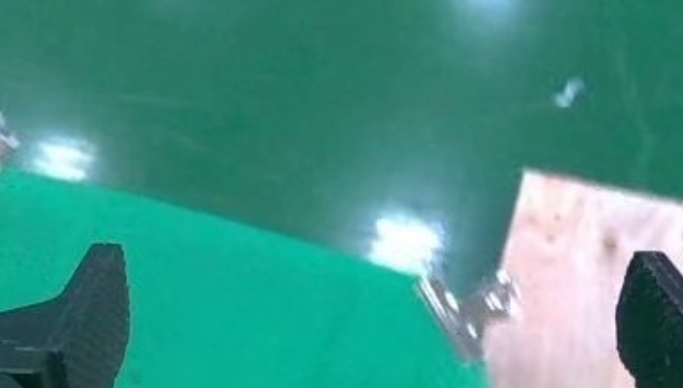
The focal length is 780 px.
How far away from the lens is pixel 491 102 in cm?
68.5

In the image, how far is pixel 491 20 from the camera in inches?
28.34

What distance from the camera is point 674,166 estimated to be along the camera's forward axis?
0.633m

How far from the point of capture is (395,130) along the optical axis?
2.259 ft

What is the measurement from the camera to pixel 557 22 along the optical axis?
2.325 feet

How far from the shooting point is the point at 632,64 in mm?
678

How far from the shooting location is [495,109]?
2.236 feet
